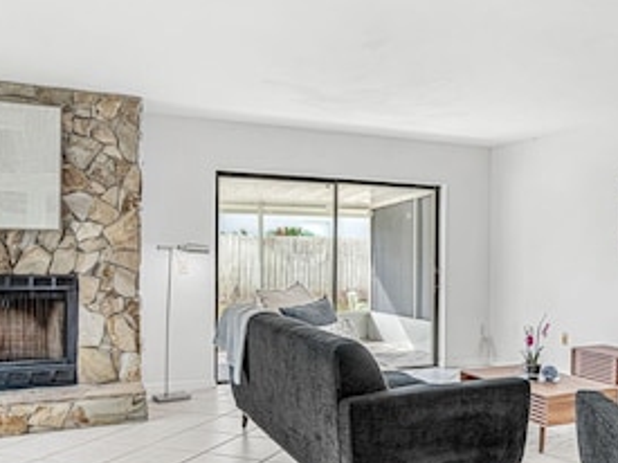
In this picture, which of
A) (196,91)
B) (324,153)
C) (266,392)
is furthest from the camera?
(324,153)

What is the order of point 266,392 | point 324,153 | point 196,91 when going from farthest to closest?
point 324,153, point 196,91, point 266,392

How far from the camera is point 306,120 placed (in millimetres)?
5993

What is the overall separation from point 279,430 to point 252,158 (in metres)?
3.24

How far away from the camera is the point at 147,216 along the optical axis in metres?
6.06

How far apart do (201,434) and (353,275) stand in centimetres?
273

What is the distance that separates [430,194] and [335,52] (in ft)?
11.4

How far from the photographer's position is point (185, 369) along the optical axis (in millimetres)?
6132

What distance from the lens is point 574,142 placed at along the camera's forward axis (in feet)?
19.5

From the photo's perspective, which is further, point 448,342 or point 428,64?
point 448,342

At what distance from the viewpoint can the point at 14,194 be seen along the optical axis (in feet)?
17.1

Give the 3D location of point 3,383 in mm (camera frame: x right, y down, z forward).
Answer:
(-2147, 1101, 5220)

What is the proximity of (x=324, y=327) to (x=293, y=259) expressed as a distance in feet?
6.85

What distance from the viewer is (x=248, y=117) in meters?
6.04

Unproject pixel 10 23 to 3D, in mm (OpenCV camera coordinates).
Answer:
(-1515, -1074, 3849)

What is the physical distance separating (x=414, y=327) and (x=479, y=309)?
0.75m

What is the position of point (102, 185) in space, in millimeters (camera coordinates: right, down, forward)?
(-1522, -341, 5452)

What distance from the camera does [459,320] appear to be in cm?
711

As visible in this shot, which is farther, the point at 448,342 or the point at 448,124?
the point at 448,342

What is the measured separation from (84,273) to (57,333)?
515 mm

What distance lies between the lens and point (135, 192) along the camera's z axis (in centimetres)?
551

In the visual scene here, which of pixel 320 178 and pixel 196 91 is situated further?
pixel 320 178

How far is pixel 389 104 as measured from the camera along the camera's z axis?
5.22 m
